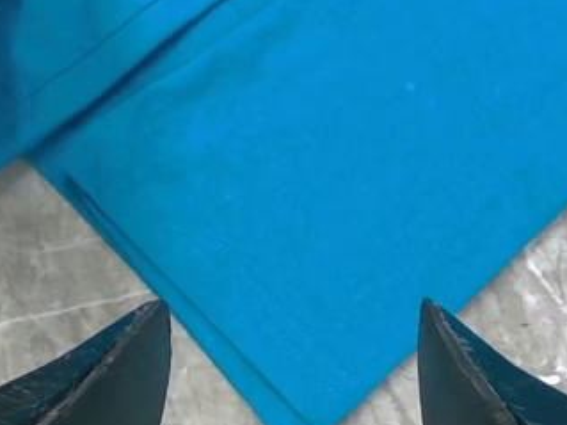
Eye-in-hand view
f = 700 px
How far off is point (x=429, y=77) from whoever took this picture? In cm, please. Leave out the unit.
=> 26
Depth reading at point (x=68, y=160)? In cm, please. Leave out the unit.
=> 26
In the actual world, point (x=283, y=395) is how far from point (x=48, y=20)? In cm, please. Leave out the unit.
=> 16
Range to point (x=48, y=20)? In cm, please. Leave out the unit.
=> 27
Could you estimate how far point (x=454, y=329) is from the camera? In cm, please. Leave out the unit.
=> 12
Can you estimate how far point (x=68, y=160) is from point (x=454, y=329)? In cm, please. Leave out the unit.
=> 18
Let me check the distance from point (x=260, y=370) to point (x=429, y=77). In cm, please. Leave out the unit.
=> 12
